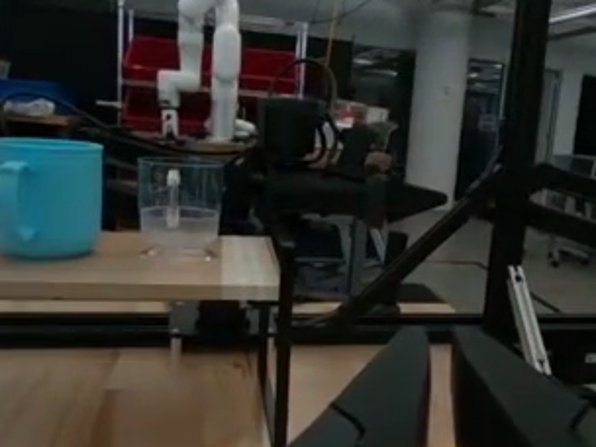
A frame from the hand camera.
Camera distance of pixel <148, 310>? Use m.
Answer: 0.86 meters or so.
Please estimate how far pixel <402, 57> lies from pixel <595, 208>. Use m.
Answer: That's roughly 4.16 meters.
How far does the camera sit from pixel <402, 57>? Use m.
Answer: I'd estimate 4.80 meters.
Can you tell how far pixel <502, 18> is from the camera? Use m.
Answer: 4.72 meters or so.
